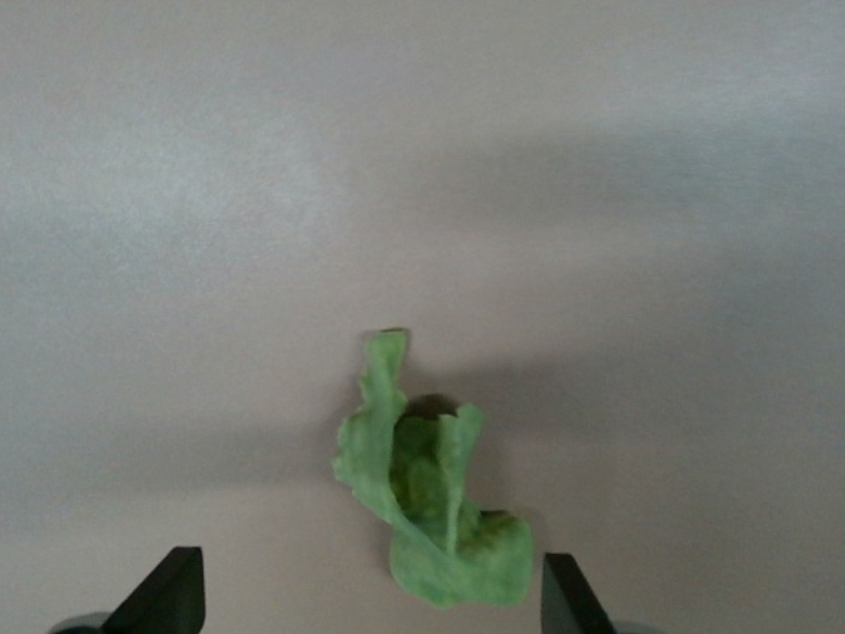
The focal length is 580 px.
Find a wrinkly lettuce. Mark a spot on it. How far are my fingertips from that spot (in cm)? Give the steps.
Where the fingertips would meet: pixel (373, 580), depth ≈ 16.4 cm
Wrinkly lettuce: pixel (456, 553), depth ≈ 23.1 cm
Forward = object depth - fingertip depth = 23.1 - 16.4 = 6.7 cm
Right of the fingertips ≈ 2.9 cm
Down from the fingertips ≈ 1.4 cm
Total distance = √(forward² + right² + down²) = √(6.7² + 2.9² + 1.4²) = 7.4 cm
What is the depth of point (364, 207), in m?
0.23
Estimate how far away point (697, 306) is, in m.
0.24
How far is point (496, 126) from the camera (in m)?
0.22
